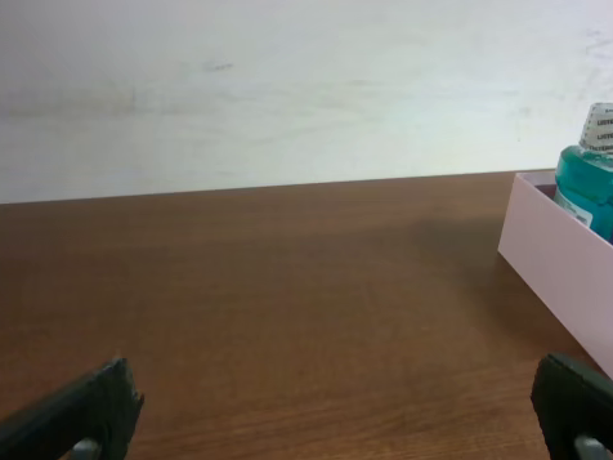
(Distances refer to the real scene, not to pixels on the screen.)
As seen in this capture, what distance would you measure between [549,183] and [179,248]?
1.332 ft

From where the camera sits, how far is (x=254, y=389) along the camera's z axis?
310mm

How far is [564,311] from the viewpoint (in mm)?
346

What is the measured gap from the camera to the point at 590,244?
0.306 meters

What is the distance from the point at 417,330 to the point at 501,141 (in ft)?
1.385

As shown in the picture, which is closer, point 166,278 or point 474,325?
point 474,325

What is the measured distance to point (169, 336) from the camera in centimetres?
36.2

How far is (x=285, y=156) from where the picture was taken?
24.40 inches

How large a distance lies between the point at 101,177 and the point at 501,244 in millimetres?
538

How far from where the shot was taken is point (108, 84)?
0.554 metres

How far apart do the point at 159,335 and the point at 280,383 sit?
11.9 cm

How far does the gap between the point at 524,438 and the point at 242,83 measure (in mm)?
505

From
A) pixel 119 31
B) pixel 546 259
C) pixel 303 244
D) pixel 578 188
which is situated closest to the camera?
pixel 578 188

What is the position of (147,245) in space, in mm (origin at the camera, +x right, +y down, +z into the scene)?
(-182, 18, 498)

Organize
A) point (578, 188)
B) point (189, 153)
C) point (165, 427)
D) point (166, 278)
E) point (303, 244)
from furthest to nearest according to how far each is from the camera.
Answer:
point (189, 153) → point (303, 244) → point (166, 278) → point (578, 188) → point (165, 427)

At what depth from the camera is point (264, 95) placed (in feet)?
1.888

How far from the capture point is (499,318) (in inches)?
14.15

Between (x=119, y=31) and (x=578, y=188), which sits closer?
(x=578, y=188)

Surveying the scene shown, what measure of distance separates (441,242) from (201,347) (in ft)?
0.931

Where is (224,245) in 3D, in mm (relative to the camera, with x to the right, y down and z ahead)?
(-93, 18, 491)

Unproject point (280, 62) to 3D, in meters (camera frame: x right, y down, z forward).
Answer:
(-0.034, -0.221, 0.556)

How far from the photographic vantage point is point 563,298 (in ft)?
1.139

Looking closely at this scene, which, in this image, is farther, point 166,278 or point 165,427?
point 166,278
